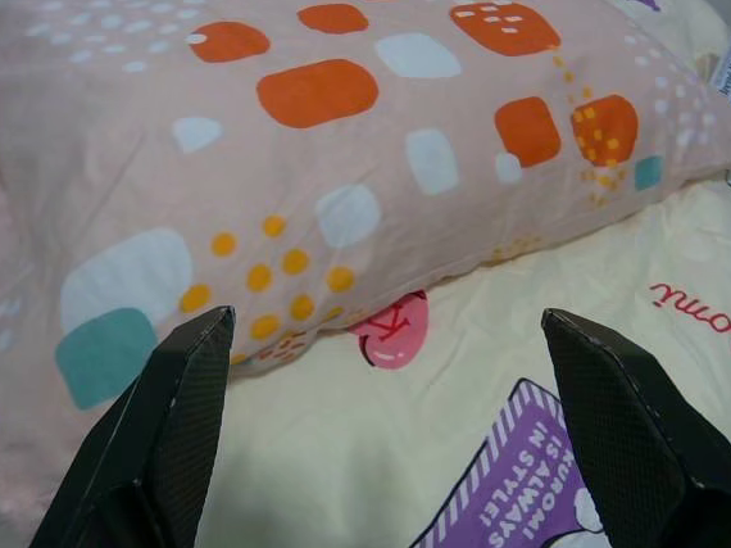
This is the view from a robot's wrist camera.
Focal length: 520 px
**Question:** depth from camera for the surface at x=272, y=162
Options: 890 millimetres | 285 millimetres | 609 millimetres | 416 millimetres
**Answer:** 285 millimetres

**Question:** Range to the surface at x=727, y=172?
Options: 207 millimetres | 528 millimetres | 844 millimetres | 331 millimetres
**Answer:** 528 millimetres

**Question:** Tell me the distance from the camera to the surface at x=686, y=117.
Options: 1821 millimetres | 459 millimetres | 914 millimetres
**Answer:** 459 millimetres

